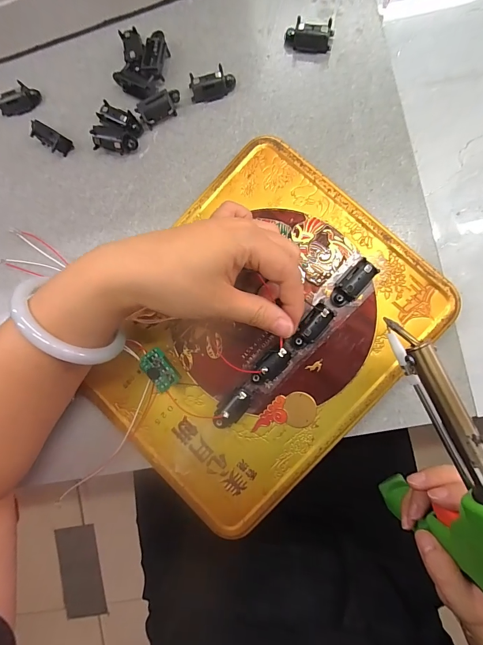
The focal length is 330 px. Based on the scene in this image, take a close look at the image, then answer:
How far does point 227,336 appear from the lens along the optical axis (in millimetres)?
241

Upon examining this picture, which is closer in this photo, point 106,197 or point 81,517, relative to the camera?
point 106,197

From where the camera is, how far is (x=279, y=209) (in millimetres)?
243

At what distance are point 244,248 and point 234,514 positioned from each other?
7.21 inches

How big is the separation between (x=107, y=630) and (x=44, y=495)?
0.45 m

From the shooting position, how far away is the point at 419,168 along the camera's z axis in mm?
246

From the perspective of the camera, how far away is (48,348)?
0.577 feet

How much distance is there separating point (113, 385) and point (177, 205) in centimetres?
14.8

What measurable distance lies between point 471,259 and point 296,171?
0.465ft

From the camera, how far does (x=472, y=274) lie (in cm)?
24.0

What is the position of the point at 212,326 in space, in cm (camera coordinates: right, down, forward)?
(-2.1, 0.3, 24.2)

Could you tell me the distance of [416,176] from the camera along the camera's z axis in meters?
0.25

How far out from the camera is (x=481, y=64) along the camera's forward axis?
0.801 feet

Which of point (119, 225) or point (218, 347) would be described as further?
point (119, 225)

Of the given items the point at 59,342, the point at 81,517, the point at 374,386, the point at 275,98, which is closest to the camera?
the point at 59,342

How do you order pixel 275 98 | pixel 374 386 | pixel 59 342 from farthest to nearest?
pixel 275 98 → pixel 374 386 → pixel 59 342

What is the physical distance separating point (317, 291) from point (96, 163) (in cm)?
20.7

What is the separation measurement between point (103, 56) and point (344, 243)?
25.2 centimetres

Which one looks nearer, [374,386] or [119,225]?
[374,386]

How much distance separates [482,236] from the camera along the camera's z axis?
0.786ft

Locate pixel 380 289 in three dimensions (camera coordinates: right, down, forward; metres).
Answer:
(0.097, -0.023, 0.234)

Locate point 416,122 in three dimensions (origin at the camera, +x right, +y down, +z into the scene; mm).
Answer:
(130, -149, 248)

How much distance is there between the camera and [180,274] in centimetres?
17.3
